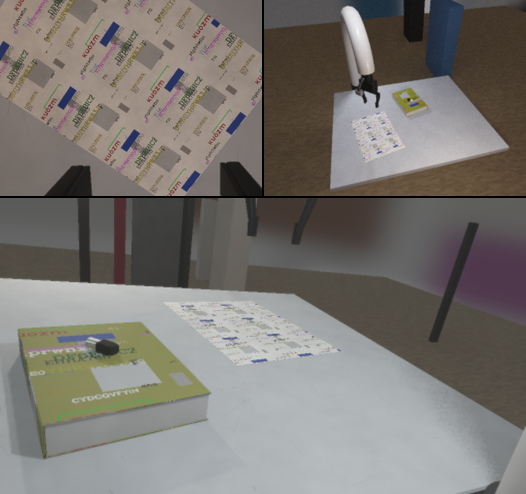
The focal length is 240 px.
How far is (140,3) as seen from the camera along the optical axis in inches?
10.15

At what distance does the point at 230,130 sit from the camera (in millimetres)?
275

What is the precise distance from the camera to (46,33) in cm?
27.7

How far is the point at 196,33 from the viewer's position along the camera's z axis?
0.843 ft

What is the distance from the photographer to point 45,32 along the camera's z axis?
27.6 cm

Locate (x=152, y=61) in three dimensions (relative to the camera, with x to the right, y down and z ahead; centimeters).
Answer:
(2.5, -4.1, 26.9)

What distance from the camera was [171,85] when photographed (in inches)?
10.71

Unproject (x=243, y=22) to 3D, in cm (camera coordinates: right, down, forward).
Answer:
(12.4, -8.3, 24.9)

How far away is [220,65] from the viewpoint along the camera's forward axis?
0.261 m

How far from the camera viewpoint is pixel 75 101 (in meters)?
0.289

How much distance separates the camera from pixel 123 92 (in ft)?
0.919
